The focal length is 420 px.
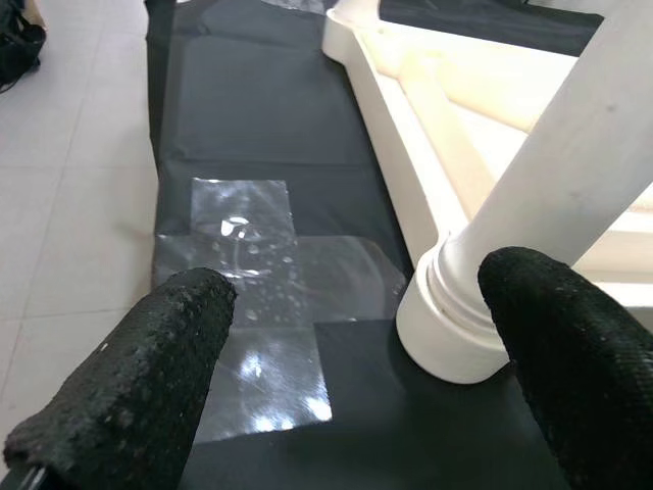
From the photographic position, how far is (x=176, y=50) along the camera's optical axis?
0.415 m

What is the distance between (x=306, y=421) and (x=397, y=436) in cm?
4.3

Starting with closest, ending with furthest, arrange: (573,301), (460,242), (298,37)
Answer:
(573,301)
(460,242)
(298,37)

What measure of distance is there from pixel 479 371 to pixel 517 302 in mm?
123

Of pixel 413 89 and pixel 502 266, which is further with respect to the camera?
pixel 413 89

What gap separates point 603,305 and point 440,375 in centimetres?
14.7

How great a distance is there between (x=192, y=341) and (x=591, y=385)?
0.067 m

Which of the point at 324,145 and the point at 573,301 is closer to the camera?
the point at 573,301

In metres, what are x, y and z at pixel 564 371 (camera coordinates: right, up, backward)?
(0.041, -0.022, -0.071)

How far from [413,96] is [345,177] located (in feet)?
0.381

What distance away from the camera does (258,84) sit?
38.9 centimetres

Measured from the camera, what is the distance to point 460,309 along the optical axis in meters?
0.169

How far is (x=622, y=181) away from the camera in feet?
0.390

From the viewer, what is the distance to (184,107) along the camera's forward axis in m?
0.347

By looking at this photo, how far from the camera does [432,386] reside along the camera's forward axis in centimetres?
21.3

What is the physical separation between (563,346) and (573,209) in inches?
2.81

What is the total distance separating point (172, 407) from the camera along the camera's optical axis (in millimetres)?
68

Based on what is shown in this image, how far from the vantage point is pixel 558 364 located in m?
0.073

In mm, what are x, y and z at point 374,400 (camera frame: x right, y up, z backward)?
(24, -78, -204)

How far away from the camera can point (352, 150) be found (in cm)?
34.2

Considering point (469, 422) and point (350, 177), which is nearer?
point (469, 422)

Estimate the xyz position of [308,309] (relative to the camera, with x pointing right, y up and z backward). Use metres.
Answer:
(-0.010, -0.037, -0.232)

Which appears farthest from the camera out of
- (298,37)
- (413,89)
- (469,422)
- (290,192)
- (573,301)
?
(298,37)
